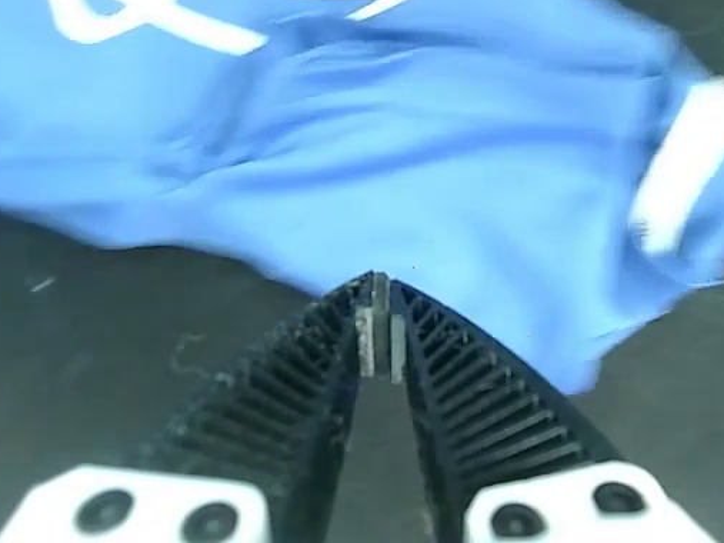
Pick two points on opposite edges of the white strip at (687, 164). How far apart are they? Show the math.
Physical span: about 1.9 cm
Endpoints: (659, 149), (710, 177)
Apparent span = sqrt((710 - 659)^2 + (177 - 149)^2) = 58 px
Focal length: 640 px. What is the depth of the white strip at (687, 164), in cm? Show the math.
Depth = focal length * physical span / apparent span = 640 * 1.9 / 58 = 21.0 cm
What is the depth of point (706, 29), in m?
0.19
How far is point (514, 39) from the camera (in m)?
0.19
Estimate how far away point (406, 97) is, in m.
0.19
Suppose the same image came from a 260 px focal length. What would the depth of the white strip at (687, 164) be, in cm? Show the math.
Depth = focal length * physical span / apparent span = 260 * 1.9 / 58 = 8.5 cm
